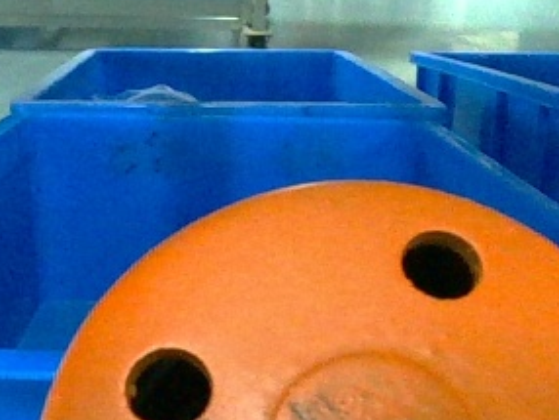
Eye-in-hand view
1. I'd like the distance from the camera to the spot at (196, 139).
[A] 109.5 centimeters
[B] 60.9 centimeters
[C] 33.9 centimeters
[B]
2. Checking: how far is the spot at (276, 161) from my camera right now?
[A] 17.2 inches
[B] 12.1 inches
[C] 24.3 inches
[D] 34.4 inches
[C]
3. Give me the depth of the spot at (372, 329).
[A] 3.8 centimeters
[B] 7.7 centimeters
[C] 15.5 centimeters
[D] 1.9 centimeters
[B]
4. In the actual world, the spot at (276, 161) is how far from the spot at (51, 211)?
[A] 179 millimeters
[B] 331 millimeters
[A]
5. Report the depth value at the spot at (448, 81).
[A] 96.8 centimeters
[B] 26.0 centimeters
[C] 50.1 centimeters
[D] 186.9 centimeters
[A]
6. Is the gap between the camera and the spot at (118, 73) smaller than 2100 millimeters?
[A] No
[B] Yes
[B]
